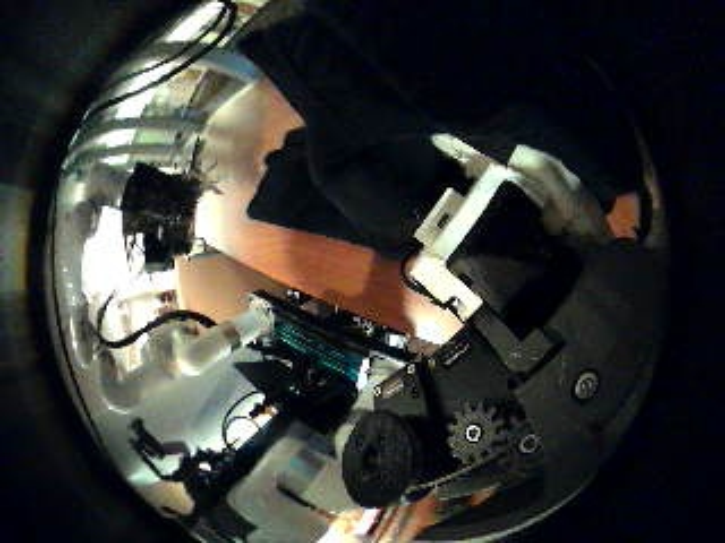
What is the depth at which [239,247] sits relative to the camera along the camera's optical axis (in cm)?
46.2

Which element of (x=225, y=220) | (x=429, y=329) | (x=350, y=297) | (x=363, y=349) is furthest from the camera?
(x=225, y=220)

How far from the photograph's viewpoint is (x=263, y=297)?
21.25 inches

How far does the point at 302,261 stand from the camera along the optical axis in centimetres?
35.6

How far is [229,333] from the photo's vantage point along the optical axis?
40.7 centimetres

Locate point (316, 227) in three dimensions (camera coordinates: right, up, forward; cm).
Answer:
(-7.6, 7.5, 31.3)

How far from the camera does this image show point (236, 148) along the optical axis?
40.5 cm

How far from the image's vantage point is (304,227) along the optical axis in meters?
0.325

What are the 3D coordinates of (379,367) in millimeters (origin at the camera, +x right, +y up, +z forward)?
(56, -244, 375)

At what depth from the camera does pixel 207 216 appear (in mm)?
556

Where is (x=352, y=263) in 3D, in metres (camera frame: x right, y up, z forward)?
(-0.007, 0.006, 0.306)

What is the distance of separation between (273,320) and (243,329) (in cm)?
10.1

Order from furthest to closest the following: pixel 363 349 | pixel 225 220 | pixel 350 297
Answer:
pixel 225 220 > pixel 363 349 > pixel 350 297

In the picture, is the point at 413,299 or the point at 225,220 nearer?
the point at 413,299

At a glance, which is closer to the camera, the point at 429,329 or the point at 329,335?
the point at 429,329

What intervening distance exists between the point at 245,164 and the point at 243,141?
94mm

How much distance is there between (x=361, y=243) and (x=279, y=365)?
1.959 ft

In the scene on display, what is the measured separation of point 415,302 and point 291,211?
289mm

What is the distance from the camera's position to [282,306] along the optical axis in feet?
1.668

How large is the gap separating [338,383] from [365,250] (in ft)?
1.420

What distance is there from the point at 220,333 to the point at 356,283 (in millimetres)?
429

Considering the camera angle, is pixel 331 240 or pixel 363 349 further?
pixel 363 349

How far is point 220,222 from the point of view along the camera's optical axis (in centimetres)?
49.9
